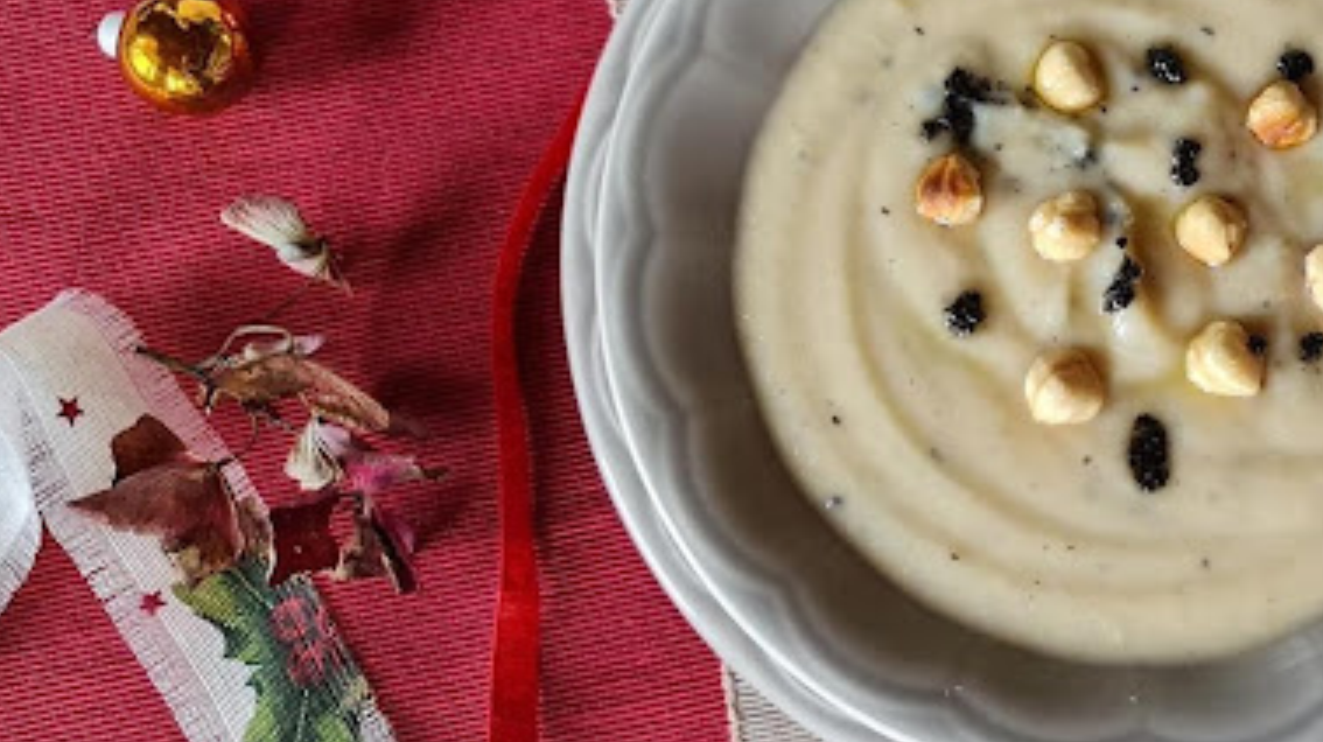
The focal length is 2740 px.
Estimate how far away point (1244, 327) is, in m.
0.519
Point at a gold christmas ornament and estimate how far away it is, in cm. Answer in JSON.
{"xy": [183, 50], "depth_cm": 54.9}
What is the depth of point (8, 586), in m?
0.561
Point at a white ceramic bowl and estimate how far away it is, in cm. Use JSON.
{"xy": [852, 607], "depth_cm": 51.0}
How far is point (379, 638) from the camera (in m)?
0.561
